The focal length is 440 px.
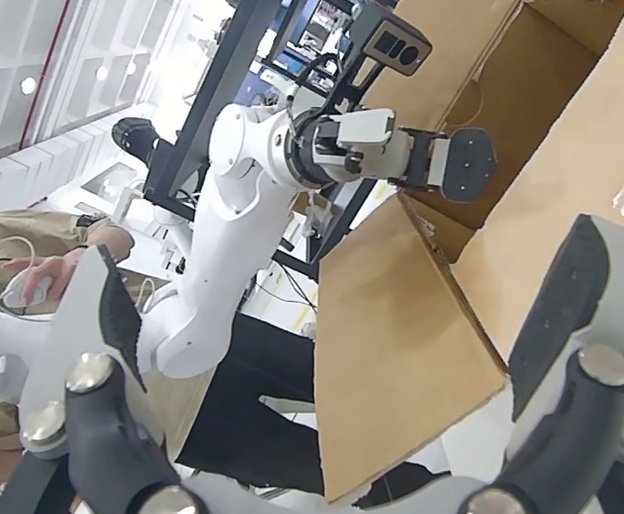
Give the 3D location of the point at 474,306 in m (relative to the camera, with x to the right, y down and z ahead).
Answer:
(0.092, 0.032, 0.255)

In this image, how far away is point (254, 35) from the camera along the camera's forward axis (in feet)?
2.72

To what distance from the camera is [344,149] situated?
321 millimetres

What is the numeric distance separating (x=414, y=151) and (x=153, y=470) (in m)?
0.32

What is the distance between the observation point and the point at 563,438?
0.210 feet

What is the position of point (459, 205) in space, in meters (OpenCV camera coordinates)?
(0.164, -0.050, 0.492)

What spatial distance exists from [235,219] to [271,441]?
76.7cm

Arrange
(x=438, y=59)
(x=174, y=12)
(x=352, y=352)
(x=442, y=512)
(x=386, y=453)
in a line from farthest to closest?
(x=174, y=12), (x=438, y=59), (x=352, y=352), (x=386, y=453), (x=442, y=512)

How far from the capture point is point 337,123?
0.30 metres

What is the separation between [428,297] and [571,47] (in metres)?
0.32

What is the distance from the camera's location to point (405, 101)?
0.47 meters

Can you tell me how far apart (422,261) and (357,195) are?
0.53 metres

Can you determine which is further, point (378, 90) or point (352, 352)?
point (378, 90)

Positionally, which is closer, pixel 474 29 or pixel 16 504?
pixel 16 504

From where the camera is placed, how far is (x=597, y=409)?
0.07 meters

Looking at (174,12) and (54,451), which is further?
(174,12)

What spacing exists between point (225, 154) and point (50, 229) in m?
0.74

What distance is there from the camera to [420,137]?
0.35 meters

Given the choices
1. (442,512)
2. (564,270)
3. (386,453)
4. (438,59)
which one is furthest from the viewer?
(438,59)

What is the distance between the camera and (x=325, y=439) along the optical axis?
284 mm

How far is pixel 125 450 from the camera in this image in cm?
7.1

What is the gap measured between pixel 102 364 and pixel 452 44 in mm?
459

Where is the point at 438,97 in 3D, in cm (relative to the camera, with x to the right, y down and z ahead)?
(13.2, -16.3, 45.4)
